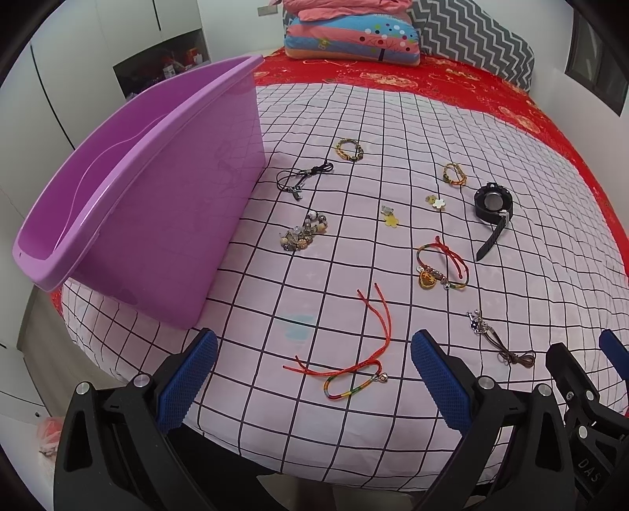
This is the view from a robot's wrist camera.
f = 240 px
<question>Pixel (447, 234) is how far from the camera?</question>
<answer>It's roughly 29.3 centimeters from the lens.</answer>
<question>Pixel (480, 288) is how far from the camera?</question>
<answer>It's roughly 24.7 centimeters from the lens.</answer>
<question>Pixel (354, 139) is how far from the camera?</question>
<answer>It's roughly 40.9 centimeters from the lens.</answer>
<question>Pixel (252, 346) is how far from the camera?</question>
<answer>It's roughly 23.0 centimeters from the lens.</answer>
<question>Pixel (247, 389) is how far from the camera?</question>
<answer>It's roughly 20.8 centimeters from the lens.</answer>
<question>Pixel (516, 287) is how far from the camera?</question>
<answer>It's roughly 24.1 centimeters from the lens.</answer>
